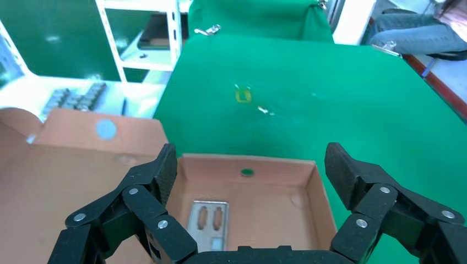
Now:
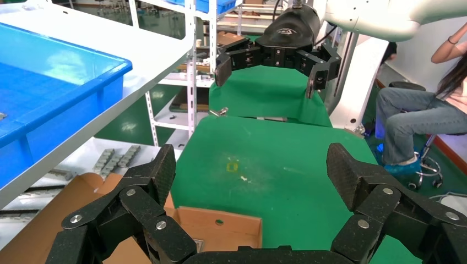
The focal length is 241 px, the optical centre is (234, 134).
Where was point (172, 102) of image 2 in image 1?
[139, 38]
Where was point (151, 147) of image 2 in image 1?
[119, 84]
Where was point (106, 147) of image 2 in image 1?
[57, 87]
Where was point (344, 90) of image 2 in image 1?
[341, 16]
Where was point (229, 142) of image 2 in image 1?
[232, 66]
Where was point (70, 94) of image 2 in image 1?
out of view
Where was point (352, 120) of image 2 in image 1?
hidden
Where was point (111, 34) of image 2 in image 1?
out of view
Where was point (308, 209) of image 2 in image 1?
[360, 144]
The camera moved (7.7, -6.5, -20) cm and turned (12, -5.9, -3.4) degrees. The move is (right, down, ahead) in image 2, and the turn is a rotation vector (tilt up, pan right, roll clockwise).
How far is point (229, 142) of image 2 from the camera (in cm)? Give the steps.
In image 1: (232, 66)
Lens distortion: small
With the camera's turn undone = (232, 66) rotated by (-12, 5.9, 3.4) degrees = (259, 119)
Parallax in x = 259 − 229 = 30 px
Pixels from centre = 259 − 234 = 25 px
Depth = (focal length × move right − pixels from centre × move ahead) / parallax = (241 × 7.7 − 25 × (-20)) / 30 = (1855.7 − (-500)) / 30 = 2355.7 / 30 = 78.5 cm
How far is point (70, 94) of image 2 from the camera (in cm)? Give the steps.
In image 1: out of view, so can't triangulate
Depth ≈ 29.1 cm
